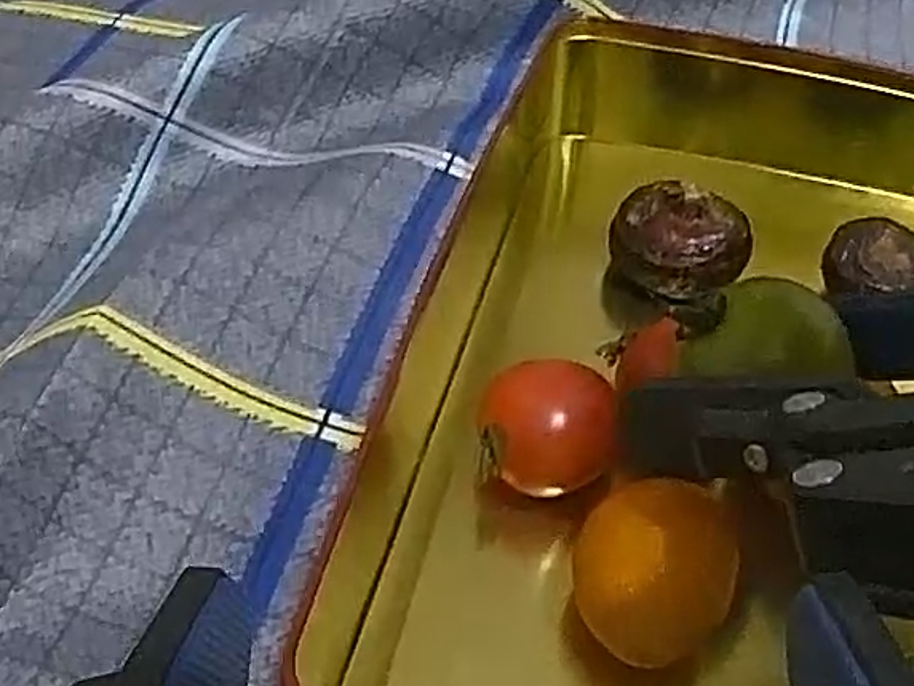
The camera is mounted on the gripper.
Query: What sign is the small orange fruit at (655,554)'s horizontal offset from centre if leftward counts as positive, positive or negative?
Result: Negative.
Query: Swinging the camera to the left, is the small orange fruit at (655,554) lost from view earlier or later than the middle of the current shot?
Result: Earlier.
